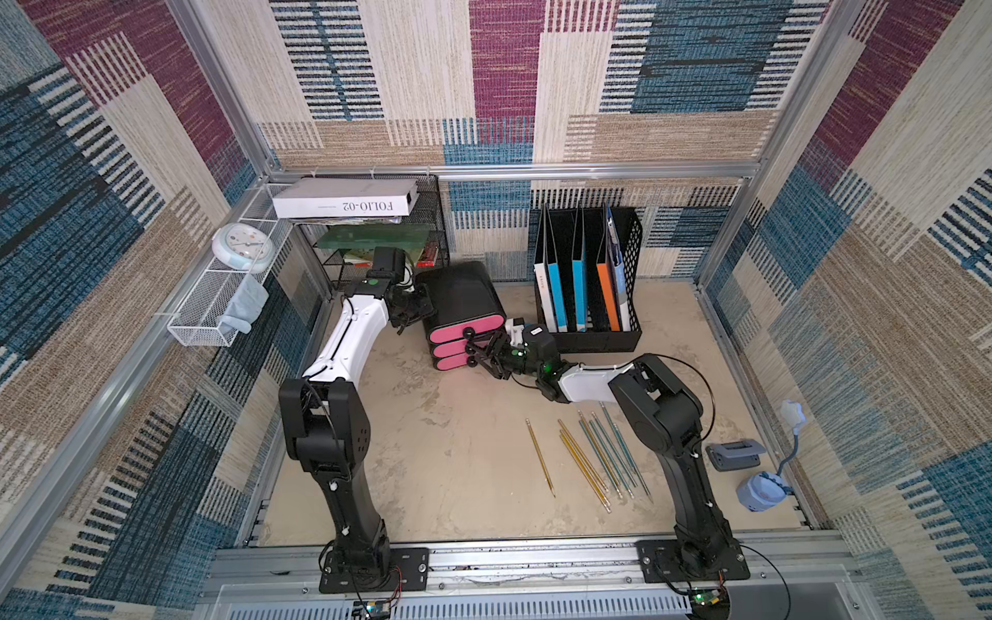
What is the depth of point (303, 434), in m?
0.51
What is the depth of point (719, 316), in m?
1.20
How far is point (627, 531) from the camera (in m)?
0.79
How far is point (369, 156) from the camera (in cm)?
93.5
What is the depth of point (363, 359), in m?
0.58
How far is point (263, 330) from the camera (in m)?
0.94
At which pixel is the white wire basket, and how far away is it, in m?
(214, 312), 0.716 m
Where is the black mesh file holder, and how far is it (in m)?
(583, 295), 0.923 m
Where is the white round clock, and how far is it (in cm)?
(248, 247), 76.9 cm
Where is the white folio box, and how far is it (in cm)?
(322, 198), 79.9 cm
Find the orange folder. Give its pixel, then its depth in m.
(613, 311), 0.970 m
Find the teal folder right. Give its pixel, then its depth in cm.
(579, 277), 87.8 cm
